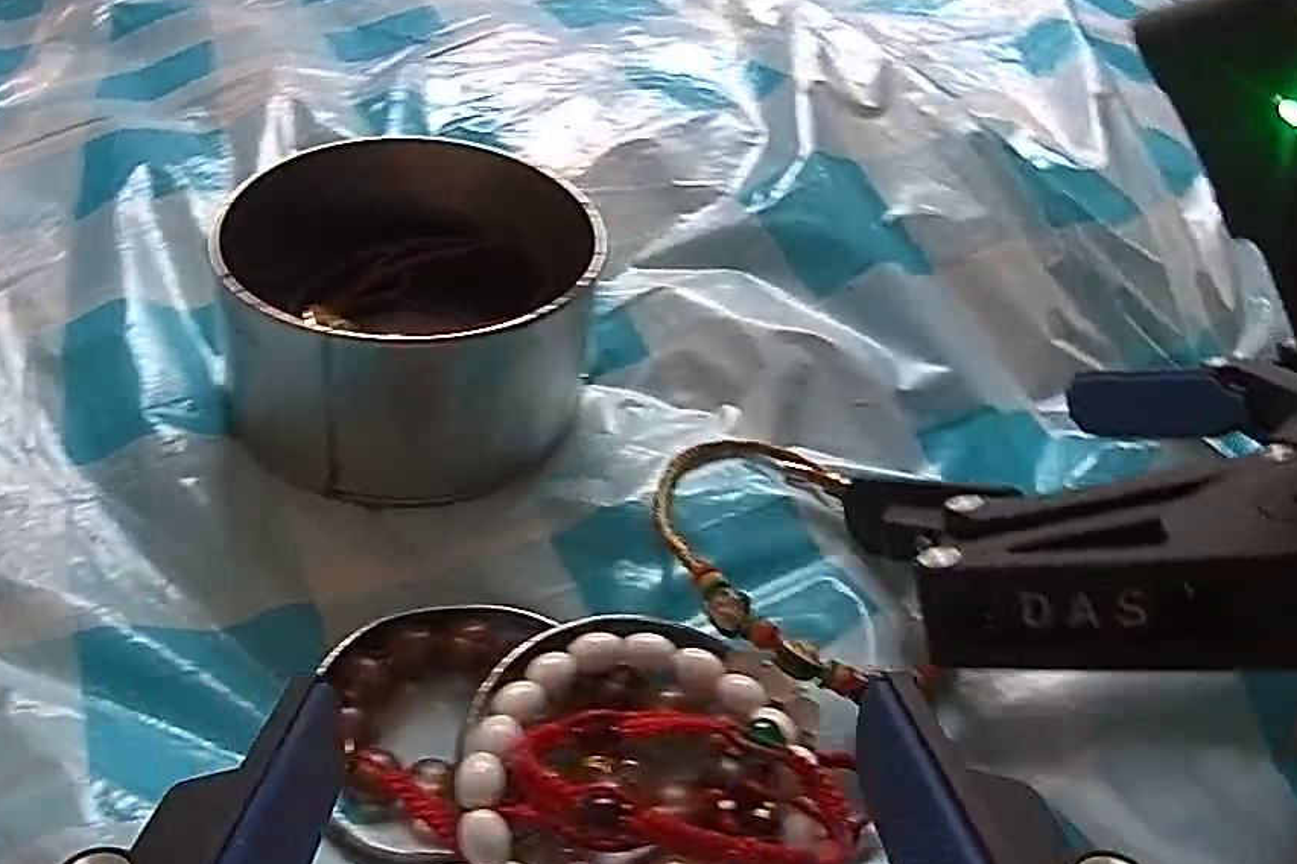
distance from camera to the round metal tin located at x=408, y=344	19.2 cm
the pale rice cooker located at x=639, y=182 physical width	no pale rice cooker in view
